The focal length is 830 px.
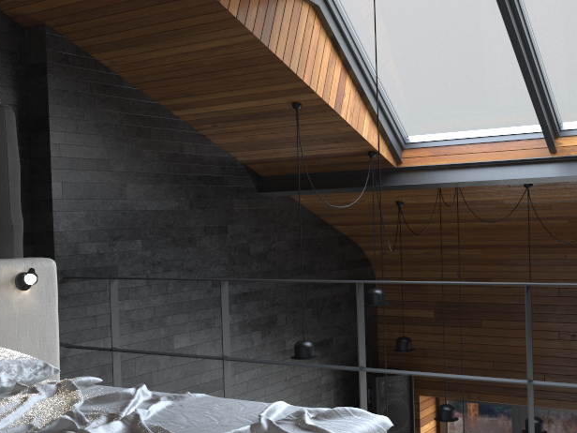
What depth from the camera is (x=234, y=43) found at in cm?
549

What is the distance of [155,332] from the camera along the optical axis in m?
6.49

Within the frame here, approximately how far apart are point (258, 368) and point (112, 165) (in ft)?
8.15

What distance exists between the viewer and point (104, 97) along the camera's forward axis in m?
6.12

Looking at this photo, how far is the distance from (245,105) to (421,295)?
3.82 m

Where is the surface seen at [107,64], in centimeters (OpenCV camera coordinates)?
(-131, -110, 612)

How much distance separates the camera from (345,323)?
8.93 meters

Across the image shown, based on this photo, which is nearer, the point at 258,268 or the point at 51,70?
the point at 51,70

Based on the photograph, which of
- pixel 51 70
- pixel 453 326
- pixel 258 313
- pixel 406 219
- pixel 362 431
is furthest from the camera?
pixel 453 326

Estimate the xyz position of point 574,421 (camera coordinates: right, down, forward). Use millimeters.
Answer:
(3072, 2196, 8768)

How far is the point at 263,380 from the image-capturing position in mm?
7652

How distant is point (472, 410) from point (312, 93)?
503 cm

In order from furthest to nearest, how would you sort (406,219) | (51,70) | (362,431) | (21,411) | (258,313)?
(406,219) > (258,313) > (51,70) > (21,411) > (362,431)

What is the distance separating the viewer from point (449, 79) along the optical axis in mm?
6337

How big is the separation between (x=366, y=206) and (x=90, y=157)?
9.76 feet

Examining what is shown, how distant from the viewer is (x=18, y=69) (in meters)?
5.76

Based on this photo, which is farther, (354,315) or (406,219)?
(354,315)

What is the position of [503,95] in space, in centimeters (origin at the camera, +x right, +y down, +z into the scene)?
(163, -92, 627)

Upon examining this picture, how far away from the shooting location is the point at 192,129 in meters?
6.93

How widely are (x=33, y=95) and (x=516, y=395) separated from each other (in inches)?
226

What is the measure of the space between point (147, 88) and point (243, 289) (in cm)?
205

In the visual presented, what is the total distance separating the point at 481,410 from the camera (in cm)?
935
